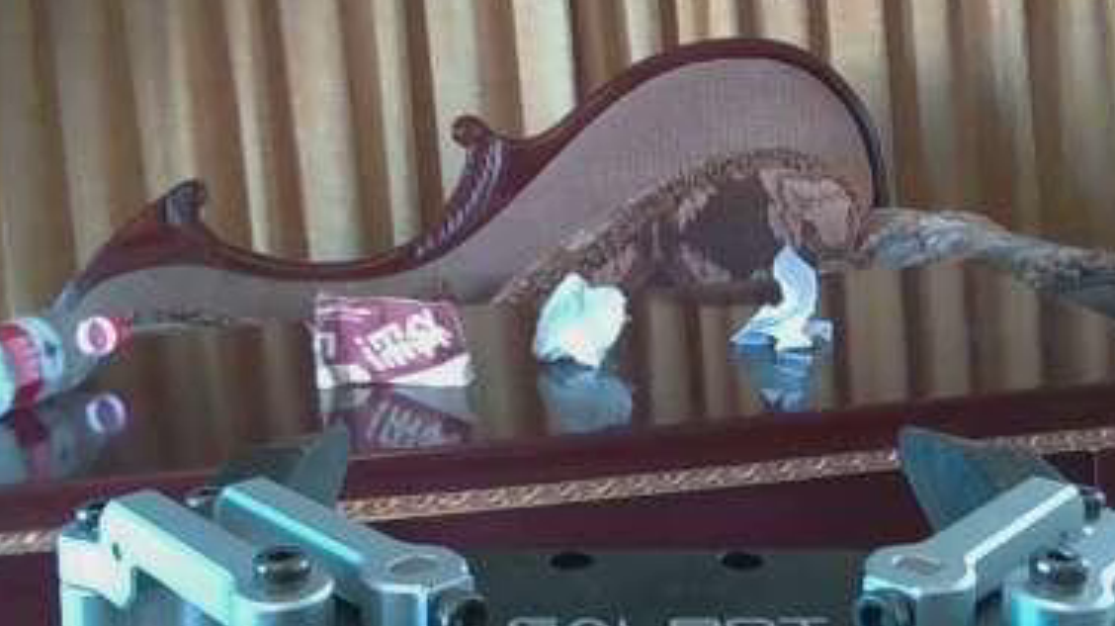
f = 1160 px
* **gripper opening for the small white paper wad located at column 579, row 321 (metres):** 0.060
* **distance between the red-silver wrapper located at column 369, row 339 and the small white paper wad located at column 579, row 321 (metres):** 0.150
